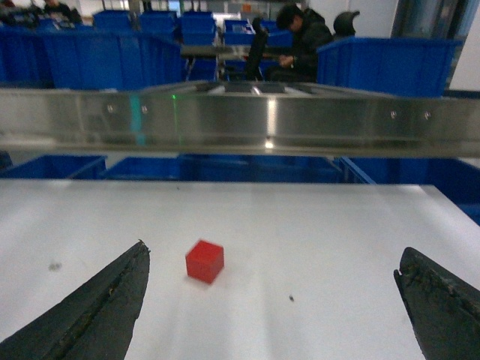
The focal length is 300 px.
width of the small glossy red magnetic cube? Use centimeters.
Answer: roughly 4.7 cm
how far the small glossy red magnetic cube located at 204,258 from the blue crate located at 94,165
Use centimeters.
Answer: roughly 124.6 cm
